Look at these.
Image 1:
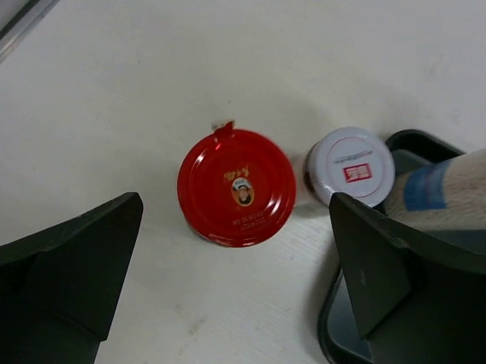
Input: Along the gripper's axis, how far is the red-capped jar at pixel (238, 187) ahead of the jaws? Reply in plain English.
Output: Approximately 0.9 inches.
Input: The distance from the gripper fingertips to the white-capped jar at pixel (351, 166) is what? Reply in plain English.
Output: About 4.7 inches straight-line.
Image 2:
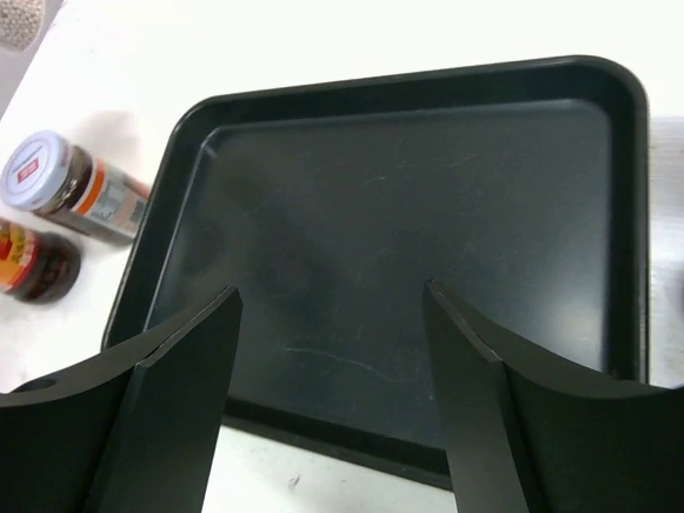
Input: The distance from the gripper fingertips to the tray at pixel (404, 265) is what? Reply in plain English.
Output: 5.7 inches, roughly.
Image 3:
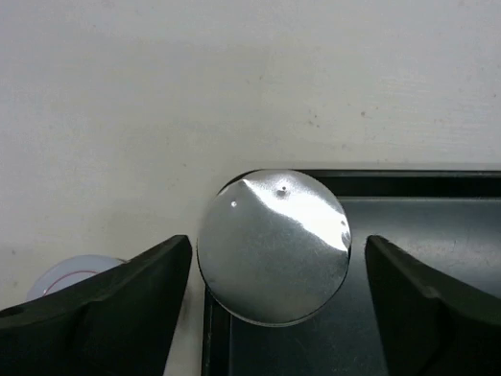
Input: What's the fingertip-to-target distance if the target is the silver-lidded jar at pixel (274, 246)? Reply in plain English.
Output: I'd put it at 0.5 inches.
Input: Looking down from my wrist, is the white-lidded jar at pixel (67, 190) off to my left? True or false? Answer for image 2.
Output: True.
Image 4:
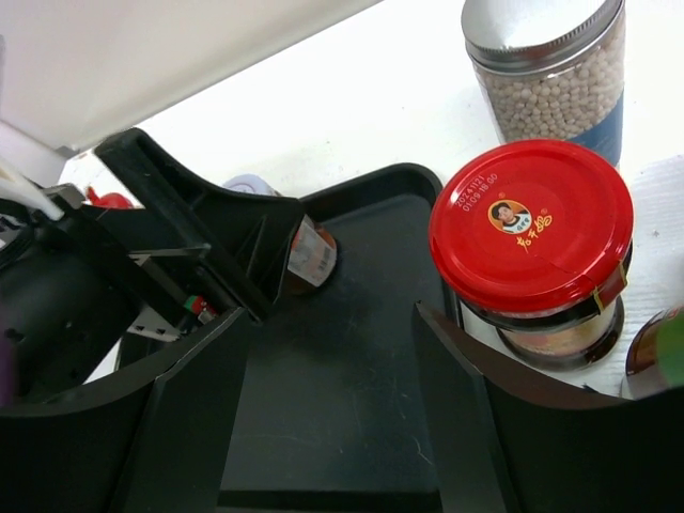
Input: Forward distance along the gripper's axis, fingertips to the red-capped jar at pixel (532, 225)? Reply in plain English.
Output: Approximately 0.7 inches.
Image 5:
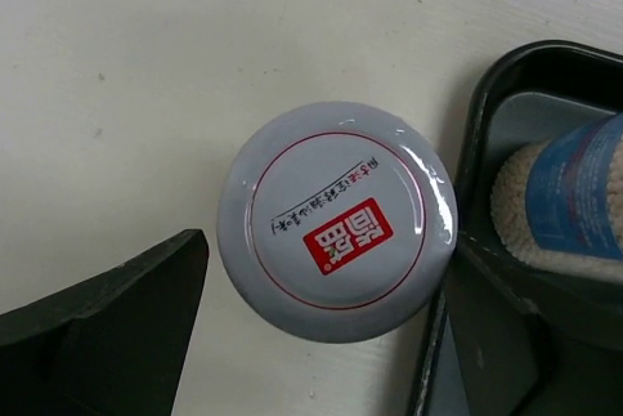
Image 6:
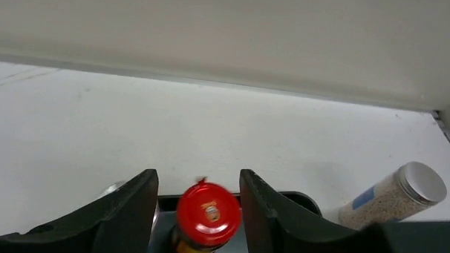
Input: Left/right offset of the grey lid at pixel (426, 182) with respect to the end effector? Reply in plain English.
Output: My estimate is 11.2 inches to the right.
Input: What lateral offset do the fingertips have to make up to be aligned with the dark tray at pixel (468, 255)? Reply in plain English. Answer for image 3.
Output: That's 5.6 inches to the right.
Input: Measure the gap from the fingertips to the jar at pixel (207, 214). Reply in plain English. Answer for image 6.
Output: About 6.1 inches straight-line.
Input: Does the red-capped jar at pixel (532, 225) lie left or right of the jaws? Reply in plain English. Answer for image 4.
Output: It's right for the red-capped jar at pixel (532, 225).
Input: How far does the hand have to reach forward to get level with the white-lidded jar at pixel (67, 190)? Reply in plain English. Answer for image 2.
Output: Roughly 6.2 inches ahead of the tips.
